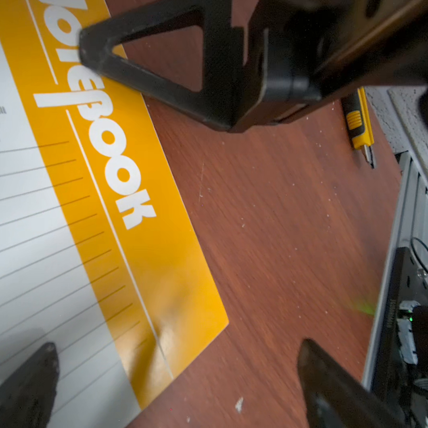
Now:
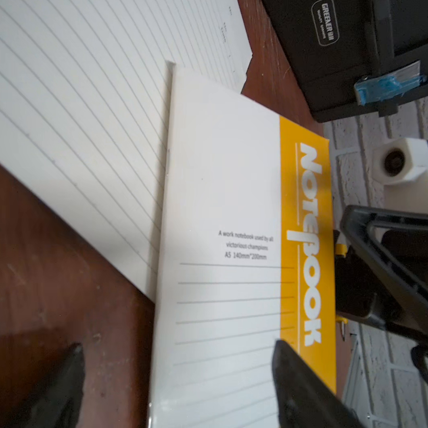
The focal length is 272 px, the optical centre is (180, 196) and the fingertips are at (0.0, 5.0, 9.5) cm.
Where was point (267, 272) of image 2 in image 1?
[10, 159]
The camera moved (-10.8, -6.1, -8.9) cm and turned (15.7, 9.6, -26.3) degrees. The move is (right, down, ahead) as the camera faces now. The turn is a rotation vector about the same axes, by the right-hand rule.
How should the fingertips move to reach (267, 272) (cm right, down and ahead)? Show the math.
In image 1: (10, 159)
Lens distortion: small
Without the rotation = (10, 159) rotated by (-15.7, -9.6, 26.3) degrees = (-30, 143)
Shift in x = -30 - 267 = -297 px
Pixels from centre = -30 - 180 = -210 px
Depth = (focal length * move right - pixels from centre * move ahead) / shift = (272 * (-10.8) - (-210) * (-8.9)) / (-297) = (-2937.6 - 1869) / (-297) = -4806.6 / (-297) = 16.2 cm
Right of the camera: about 5.2 cm
Down from the camera: about 4.3 cm
From the fingertips = (right, down, depth) - fingertips = (5.2, 4.3, 16.2) - (0.0, 5.0, 9.5) = (5.2, -0.7, 6.7) cm
Is that point where the fingertips would close? no
